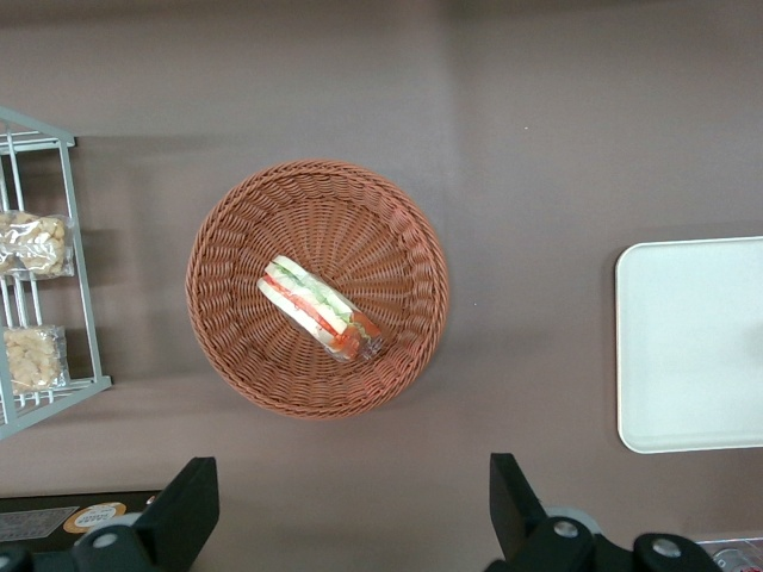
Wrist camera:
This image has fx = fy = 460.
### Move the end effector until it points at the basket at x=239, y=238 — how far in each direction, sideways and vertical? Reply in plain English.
0.160 m to the left and 0.051 m up, then it's aligned.

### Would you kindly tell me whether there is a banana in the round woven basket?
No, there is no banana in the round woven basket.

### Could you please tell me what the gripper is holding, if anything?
Nothing at all.

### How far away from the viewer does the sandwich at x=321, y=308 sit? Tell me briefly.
The depth is 0.477 m.

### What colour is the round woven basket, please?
The round woven basket is reddish-brown.

